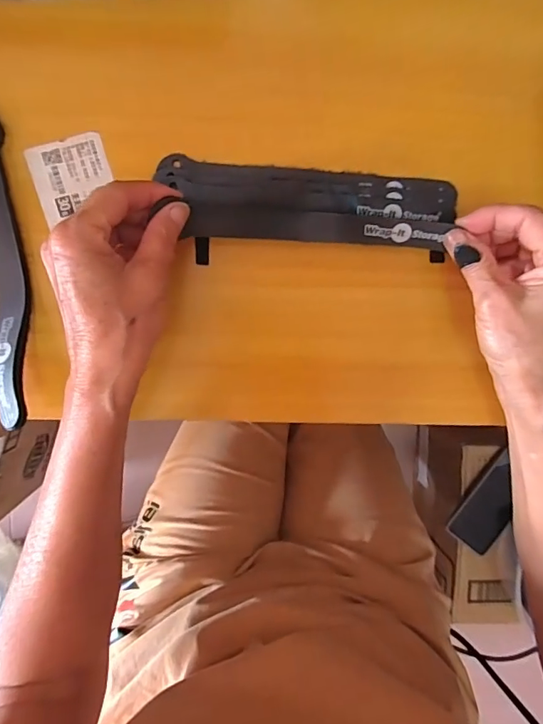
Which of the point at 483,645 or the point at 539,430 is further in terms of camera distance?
the point at 483,645

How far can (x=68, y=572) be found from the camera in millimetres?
268

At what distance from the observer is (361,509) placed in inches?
18.55

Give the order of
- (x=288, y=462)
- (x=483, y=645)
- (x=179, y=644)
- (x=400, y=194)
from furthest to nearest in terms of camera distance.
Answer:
(x=483, y=645), (x=288, y=462), (x=179, y=644), (x=400, y=194)

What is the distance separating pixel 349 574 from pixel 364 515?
0.062 metres

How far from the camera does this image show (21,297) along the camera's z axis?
0.286 meters

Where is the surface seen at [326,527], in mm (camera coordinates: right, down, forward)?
(54, 164, 467)

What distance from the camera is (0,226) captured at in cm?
28.0

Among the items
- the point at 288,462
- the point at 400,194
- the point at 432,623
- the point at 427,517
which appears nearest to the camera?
the point at 400,194

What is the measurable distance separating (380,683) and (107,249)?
0.993ft

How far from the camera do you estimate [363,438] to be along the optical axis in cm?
50.0

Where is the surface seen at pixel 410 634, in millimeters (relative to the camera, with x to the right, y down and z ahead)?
(113, 221, 384)

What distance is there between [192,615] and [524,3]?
51.5 cm

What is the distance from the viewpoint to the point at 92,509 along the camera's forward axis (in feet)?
0.876

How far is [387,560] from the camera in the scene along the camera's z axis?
0.450 m

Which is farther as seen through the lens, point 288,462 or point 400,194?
point 288,462

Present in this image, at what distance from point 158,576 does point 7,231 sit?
11.98 inches

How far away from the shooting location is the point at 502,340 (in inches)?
10.49

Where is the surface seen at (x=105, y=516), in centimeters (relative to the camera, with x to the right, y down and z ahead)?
(-10.1, 9.4, 28.5)

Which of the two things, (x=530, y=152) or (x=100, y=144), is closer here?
(x=100, y=144)

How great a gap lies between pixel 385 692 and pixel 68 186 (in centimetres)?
36.8

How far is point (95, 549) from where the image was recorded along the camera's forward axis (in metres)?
0.282

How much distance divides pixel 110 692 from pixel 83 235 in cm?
33.7
